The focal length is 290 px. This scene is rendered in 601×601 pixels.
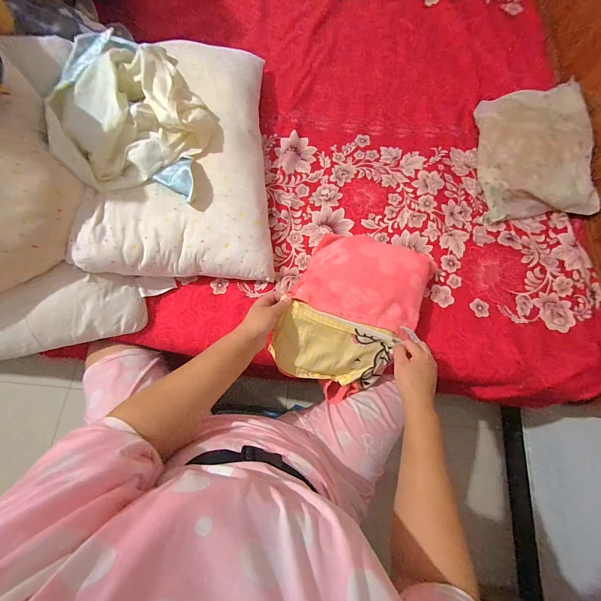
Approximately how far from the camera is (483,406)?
3.441 ft

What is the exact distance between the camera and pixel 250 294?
65.6 cm

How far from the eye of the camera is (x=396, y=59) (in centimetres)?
86.9

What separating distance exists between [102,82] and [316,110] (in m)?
0.522

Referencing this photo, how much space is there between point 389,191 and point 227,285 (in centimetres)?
47.1

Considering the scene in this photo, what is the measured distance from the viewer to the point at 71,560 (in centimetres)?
18.4

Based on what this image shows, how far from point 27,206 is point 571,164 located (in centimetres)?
113.3

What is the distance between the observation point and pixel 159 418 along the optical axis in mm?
412

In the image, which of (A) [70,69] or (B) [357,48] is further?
(B) [357,48]

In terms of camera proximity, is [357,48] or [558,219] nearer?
[558,219]

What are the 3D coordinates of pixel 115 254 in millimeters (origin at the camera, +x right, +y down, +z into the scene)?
(-360, -90, 561)

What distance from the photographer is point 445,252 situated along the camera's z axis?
2.232 feet

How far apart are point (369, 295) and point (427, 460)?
11.37 inches

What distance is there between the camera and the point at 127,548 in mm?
202

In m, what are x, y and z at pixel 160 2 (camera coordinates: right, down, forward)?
(-0.423, -0.903, 0.874)

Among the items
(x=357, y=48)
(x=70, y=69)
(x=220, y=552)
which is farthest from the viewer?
(x=357, y=48)

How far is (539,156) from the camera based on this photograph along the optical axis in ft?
2.307

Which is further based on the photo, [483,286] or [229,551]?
[483,286]

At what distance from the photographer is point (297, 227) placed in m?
0.711

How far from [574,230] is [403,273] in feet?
1.592

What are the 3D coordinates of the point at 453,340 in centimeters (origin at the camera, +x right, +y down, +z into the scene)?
(33.4, 8.7, 62.8)

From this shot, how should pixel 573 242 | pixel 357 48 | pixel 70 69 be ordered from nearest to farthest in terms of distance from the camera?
1. pixel 70 69
2. pixel 573 242
3. pixel 357 48

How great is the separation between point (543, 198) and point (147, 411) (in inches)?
35.80
